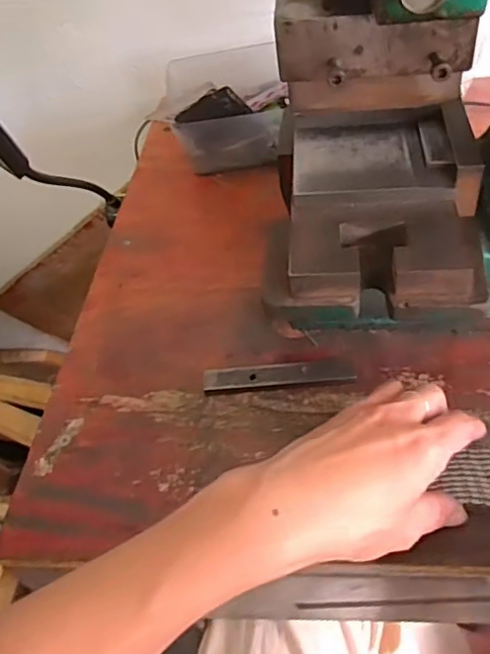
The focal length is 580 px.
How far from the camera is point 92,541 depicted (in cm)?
35.4

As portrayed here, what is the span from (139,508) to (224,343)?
4.88 inches

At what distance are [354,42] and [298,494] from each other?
0.219m

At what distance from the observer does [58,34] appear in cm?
63.9

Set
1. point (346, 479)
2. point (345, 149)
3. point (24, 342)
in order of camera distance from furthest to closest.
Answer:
point (24, 342), point (345, 149), point (346, 479)

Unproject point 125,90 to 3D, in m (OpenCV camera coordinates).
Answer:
(-0.143, -0.287, 0.676)

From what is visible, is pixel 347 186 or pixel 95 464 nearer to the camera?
pixel 347 186

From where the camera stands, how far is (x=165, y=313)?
0.459m

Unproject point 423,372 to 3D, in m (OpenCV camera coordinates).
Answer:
(0.121, 0.028, 0.393)

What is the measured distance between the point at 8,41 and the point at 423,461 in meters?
0.644

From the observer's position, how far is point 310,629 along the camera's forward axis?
458 mm

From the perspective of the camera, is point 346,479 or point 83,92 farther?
point 83,92

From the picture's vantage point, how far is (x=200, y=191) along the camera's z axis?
21.68 inches

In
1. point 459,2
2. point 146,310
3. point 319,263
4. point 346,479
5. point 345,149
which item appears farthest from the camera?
point 146,310

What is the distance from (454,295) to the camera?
32.5cm

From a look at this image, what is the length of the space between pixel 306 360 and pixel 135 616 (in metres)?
0.201

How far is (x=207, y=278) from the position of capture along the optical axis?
0.480 meters

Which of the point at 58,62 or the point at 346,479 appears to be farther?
the point at 58,62

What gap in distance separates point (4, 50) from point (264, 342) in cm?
49.8

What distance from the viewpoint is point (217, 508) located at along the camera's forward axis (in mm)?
269

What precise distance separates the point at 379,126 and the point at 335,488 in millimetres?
239

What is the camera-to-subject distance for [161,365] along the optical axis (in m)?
0.429

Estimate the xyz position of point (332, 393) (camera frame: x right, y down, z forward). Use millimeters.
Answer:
(59, 41, 394)
